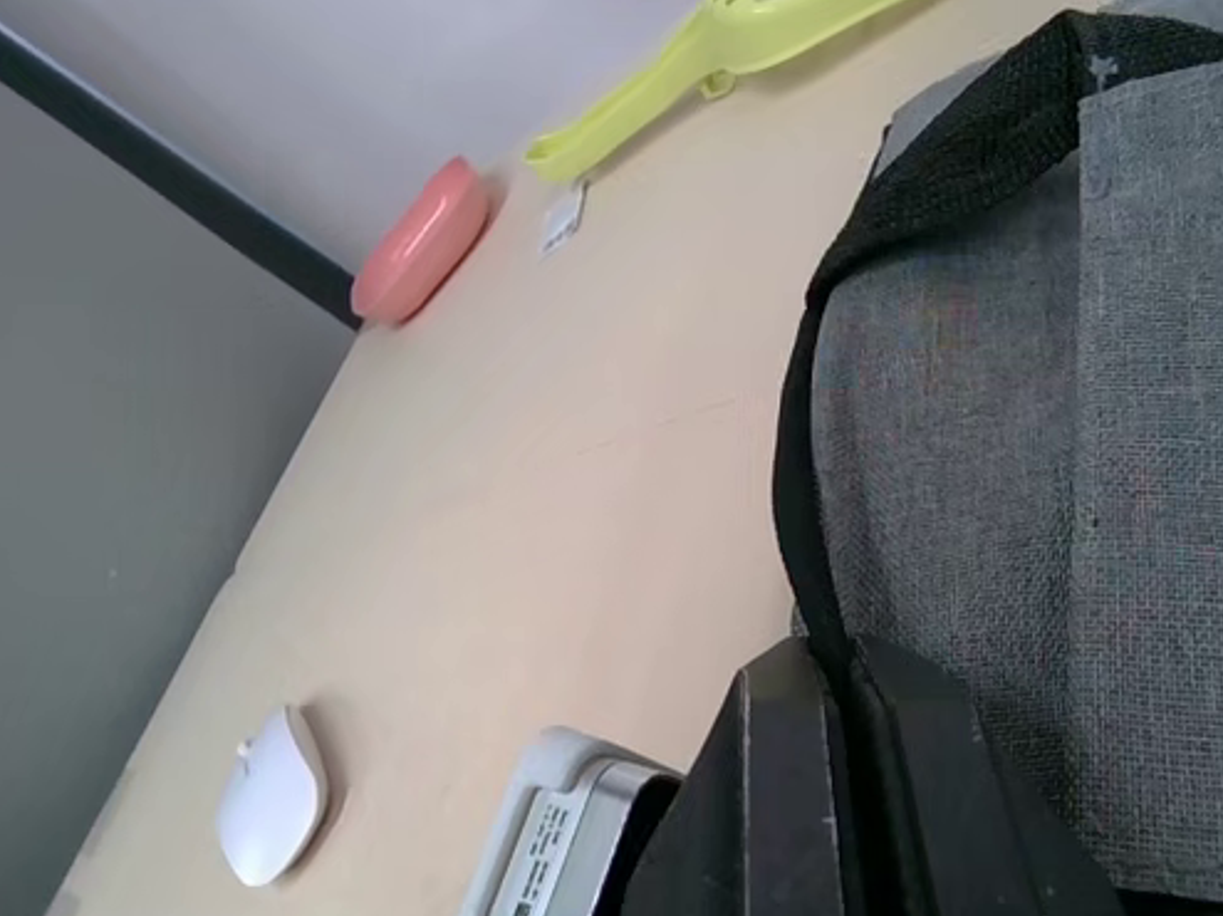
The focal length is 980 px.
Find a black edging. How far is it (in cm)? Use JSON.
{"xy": [23, 68], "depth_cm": 83.1}
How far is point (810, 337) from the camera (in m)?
0.14
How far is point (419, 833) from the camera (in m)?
0.35
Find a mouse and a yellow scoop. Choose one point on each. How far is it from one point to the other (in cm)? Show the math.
Mouse: at (276, 798), depth: about 43.8 cm
Yellow scoop: at (758, 40), depth: about 46.8 cm
Difference in the image plane: about 42.1 cm
Depth difference = 46.8 - 43.8 = 3.0 cm
Distance = sqrt(difference in the image plane^2 + depth difference^2) = sqrt(42.1^2 + 3.0^2) = 42.2 cm
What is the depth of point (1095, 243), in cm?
11.8
